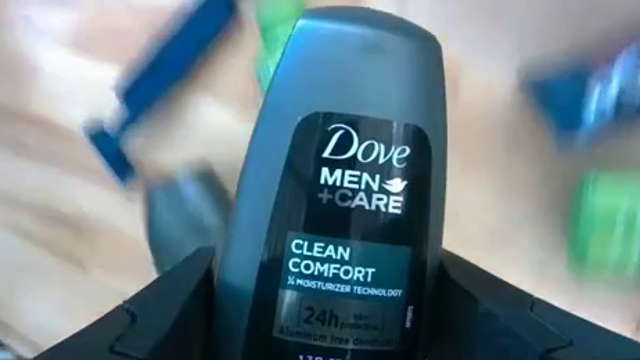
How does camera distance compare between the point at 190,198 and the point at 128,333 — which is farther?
the point at 190,198

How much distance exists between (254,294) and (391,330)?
24 mm

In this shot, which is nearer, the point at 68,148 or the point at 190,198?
the point at 190,198

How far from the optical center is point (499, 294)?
7.9 centimetres

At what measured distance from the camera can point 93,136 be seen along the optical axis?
0.841 feet

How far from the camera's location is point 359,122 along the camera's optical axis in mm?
81

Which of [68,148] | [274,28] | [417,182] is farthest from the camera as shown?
[68,148]

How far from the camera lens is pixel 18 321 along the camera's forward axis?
31.5 cm

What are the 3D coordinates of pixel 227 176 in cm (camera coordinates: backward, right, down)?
(-23.4, -4.8, -0.2)

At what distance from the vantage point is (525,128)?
0.605ft

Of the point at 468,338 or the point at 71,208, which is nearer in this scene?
the point at 468,338

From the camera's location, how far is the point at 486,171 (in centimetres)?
19.1

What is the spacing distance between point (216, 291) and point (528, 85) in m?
0.15

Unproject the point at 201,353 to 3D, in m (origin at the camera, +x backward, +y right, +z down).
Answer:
(-0.085, -0.023, 0.034)

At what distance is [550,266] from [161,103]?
202mm

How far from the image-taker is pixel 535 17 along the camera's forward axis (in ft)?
0.59

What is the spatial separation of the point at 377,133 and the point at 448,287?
3.2cm

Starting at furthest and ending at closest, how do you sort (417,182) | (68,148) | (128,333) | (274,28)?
1. (68,148)
2. (274,28)
3. (417,182)
4. (128,333)

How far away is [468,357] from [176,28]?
0.21 m

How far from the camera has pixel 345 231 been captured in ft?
0.25

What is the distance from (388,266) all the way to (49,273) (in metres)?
0.30

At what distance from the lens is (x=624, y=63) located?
147 mm

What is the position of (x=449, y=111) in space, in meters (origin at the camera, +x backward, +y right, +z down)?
(-0.193, 0.053, -0.028)
